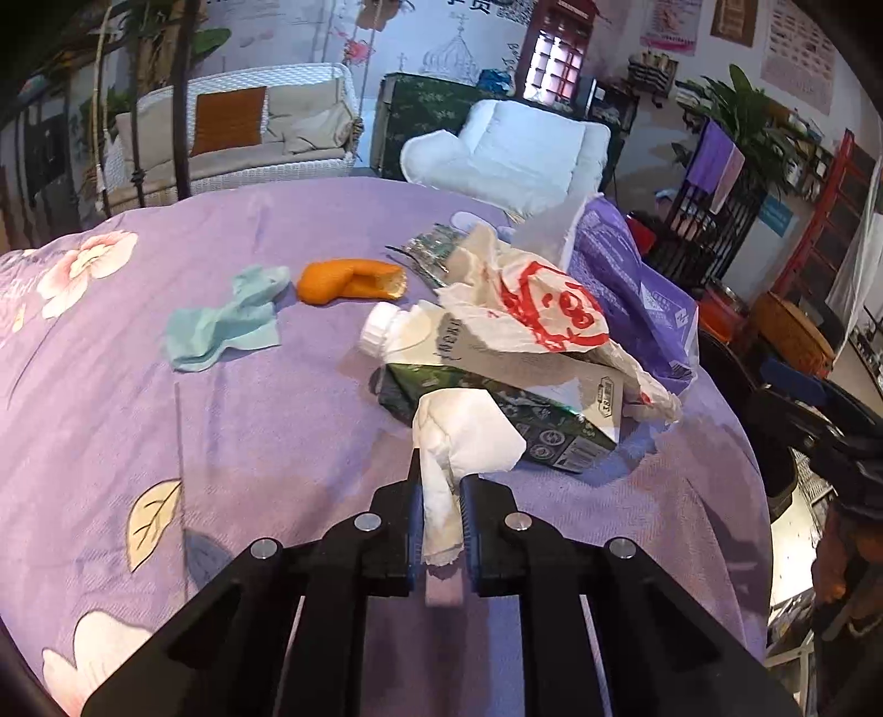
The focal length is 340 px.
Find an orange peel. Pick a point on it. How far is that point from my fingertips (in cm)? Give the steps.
Where the fingertips would meet: at (443, 459), depth ≈ 13.1 cm
Orange peel: at (348, 282), depth ≈ 22.7 cm
Forward = object depth − fingertip depth = 22.7 − 13.1 = 9.6 cm
Right of the fingertips ≈ -6.7 cm
Down from the fingertips ≈ -9.7 cm
Total distance = √(forward² + right² + down²) = √(9.6² + (-6.7)² + (-9.7)²) = 15.2 cm
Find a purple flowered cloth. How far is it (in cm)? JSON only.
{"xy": [249, 418], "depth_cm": 15.5}
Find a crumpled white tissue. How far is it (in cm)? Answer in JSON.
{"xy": [463, 435], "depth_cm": 10.9}
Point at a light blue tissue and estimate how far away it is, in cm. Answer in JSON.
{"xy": [227, 326], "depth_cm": 17.9}
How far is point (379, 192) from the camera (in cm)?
33.9
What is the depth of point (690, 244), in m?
1.350
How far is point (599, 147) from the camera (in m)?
1.379
